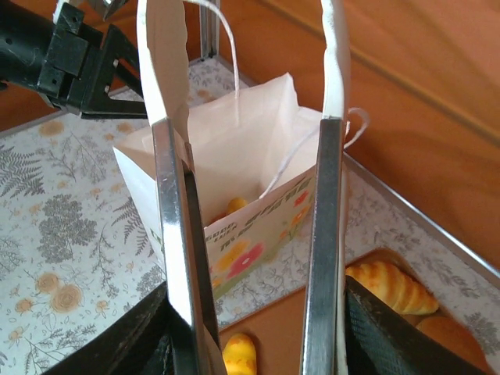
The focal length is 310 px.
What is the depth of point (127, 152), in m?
0.264
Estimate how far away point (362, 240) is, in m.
0.534
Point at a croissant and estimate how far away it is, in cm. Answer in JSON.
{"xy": [393, 287], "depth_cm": 43.6}
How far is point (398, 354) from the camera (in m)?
0.054
